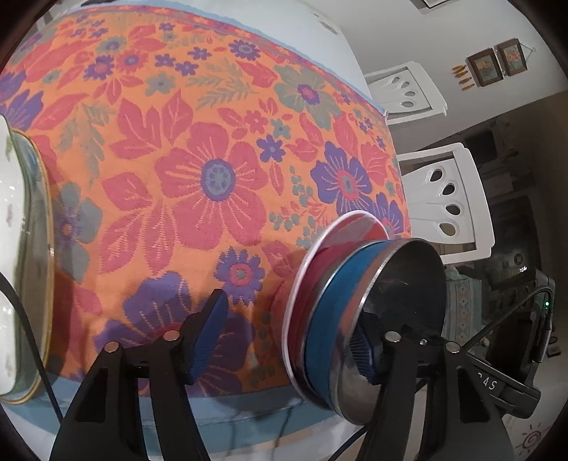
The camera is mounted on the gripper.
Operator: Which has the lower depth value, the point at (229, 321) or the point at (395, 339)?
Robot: The point at (395, 339) is closest.
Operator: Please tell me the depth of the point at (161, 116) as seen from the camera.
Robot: I'd estimate 14.7cm.
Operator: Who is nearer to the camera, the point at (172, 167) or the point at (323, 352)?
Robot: It's the point at (323, 352).
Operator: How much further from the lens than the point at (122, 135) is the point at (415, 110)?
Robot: The point at (415, 110) is 43.5cm farther back.
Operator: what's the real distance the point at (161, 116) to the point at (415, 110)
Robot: roughly 78.0cm
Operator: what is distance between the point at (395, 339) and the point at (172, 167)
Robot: My estimate is 17.8cm.
